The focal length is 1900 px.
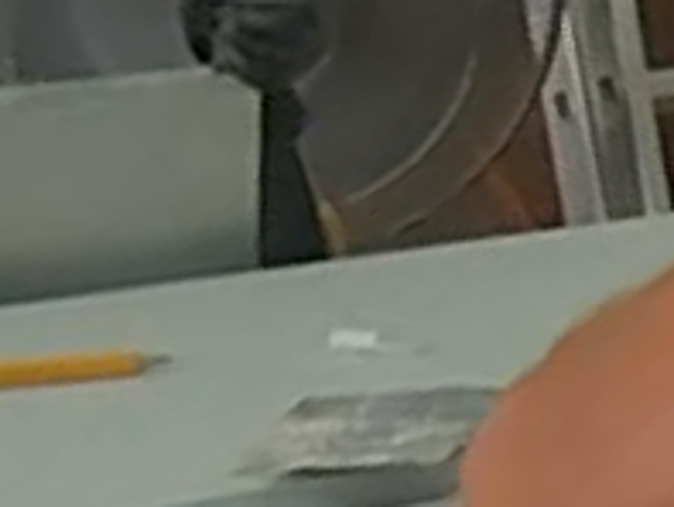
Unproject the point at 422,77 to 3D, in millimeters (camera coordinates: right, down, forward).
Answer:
(59, -120, 1304)

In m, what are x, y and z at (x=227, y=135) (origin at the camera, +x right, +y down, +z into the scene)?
(-0.039, -0.043, 0.696)

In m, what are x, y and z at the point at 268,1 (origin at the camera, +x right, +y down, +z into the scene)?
(-0.044, -0.162, 1.238)

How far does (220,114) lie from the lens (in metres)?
0.69

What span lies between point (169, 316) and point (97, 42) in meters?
0.68

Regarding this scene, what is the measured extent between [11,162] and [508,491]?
35.3cm

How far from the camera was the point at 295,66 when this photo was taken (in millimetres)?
1264

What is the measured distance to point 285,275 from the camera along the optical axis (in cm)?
69.2

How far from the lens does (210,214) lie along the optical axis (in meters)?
0.70

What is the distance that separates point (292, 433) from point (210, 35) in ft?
2.45

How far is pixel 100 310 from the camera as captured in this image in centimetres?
66.3

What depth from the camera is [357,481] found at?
19.38 inches

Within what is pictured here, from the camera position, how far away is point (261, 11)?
1.24 metres

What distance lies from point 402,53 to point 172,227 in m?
0.61

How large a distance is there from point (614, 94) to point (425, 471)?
1.17 metres

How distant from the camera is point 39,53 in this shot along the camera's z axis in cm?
131.7

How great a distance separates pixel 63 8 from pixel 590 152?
0.56 m

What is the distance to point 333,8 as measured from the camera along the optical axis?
1.26 m
